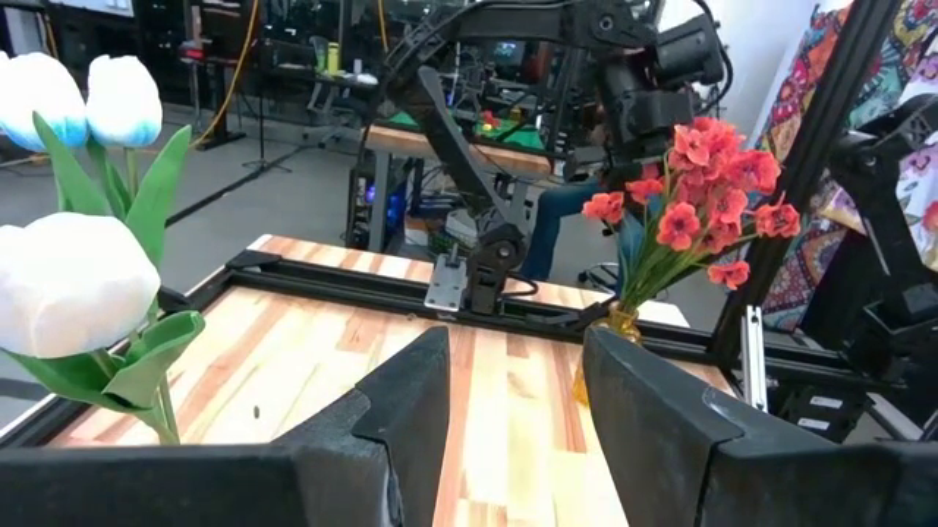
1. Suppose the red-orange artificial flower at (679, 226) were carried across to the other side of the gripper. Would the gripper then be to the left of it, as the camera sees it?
No.
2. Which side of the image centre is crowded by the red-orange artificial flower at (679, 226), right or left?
Right.
